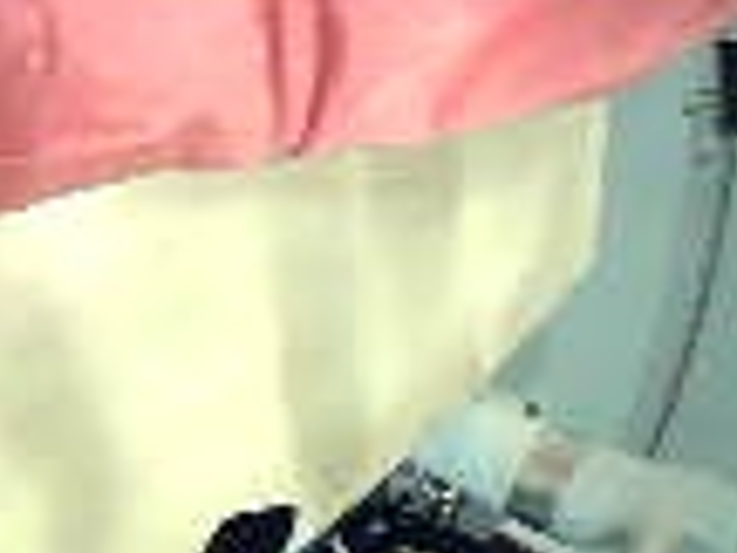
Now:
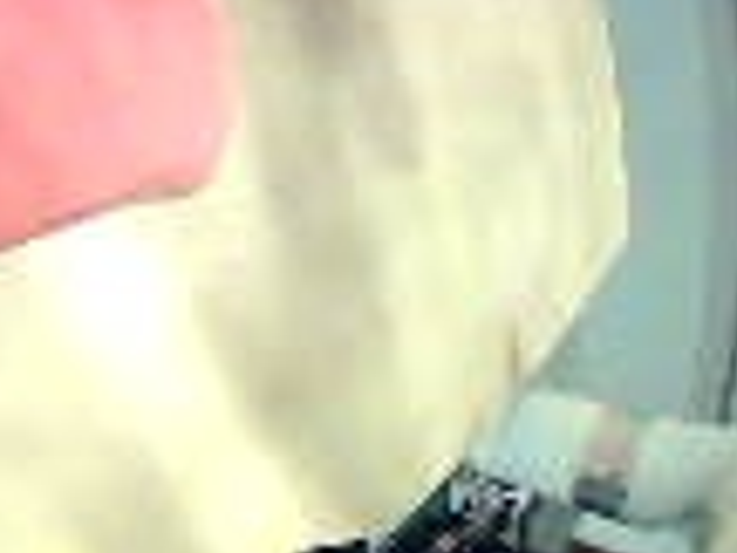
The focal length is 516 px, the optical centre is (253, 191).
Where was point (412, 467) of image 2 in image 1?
[362, 456]
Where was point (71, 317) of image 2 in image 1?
[59, 291]
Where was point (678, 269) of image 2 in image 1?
[640, 293]
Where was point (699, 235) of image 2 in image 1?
[666, 264]
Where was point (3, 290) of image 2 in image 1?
out of view
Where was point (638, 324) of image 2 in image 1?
[591, 337]
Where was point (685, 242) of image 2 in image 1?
[651, 268]
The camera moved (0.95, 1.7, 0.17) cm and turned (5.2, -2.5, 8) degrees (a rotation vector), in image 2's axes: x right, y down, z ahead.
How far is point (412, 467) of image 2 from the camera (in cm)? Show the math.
Match in image 1: (362, 456)
Lens distortion: too large to triangulate
Depth: about 32.0 cm
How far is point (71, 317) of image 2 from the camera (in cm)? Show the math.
Match in image 1: (59, 291)
Lens distortion: too large to triangulate
Depth: about 18.6 cm
